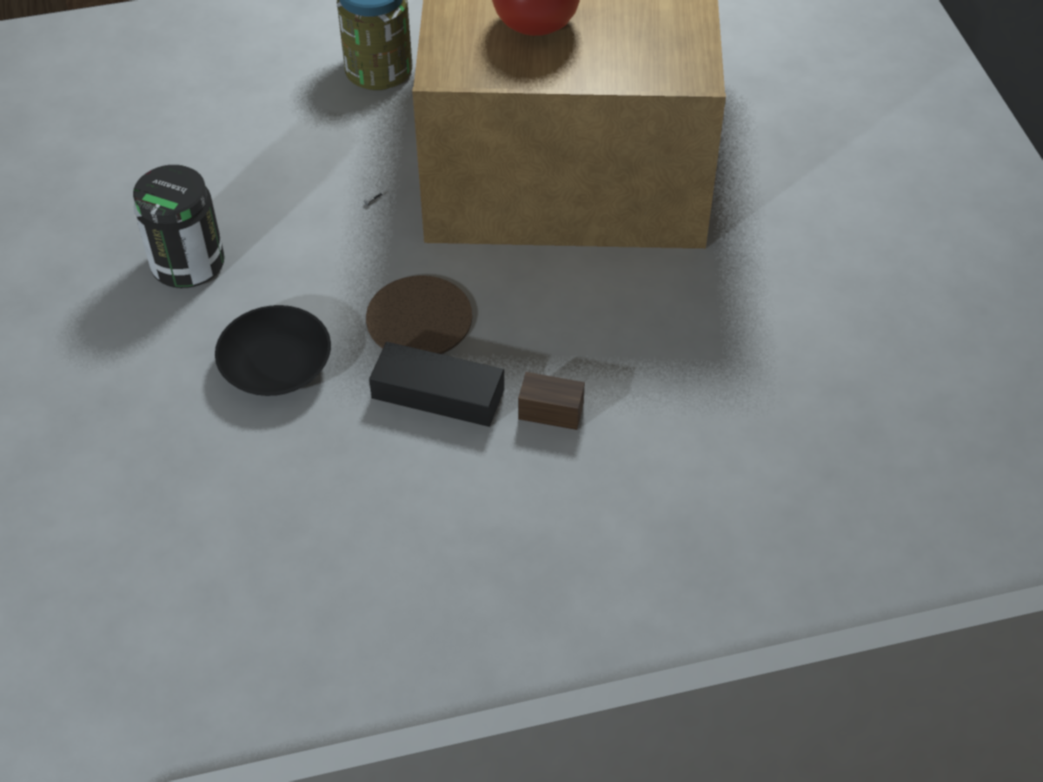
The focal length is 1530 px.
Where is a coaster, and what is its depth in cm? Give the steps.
Position in the image: (420, 314)
Opposite edges: (366, 307), (471, 318)
Size in pixels = sqrt((471 - 366)^2 + (318 - 307)^2) = 106 px
Actual size: about 10.2 cm
Depth = focal length * actual size / size in pixels = 1530 * 10.2 / 106 = 147.2 cm
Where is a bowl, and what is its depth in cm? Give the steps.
Position in the image: (273, 350)
Opposite edges: (215, 350), (330, 350)
Size in pixels = 330 - 215 = 115 px
Actual size: about 10.8 cm
Depth = focal length * actual size / size in pixels = 1530 * 10.8 / 115 = 143.7 cm
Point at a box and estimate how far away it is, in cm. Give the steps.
Position in the image: (437, 383)
Opposite edges: (374, 369), (500, 398)
Size in pixels = sqrt((500 - 374)^2 + (398 - 369)^2) = 129 px
Actual size: about 12.0 cm
Depth = focal length * actual size / size in pixels = 1530 * 12.0 / 129 = 142.3 cm
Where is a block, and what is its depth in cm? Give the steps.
Position in the image: (551, 400)
Opposite edges: (519, 395), (582, 406)
Size in pixels = sqrt((582 - 519)^2 + (406 - 395)^2) = 64 px
Actual size: about 5.8 cm
Depth = focal length * actual size / size in pixels = 1530 * 5.8 / 64 = 138.7 cm
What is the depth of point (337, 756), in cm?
107.2
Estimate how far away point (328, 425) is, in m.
1.40
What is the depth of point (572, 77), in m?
1.40
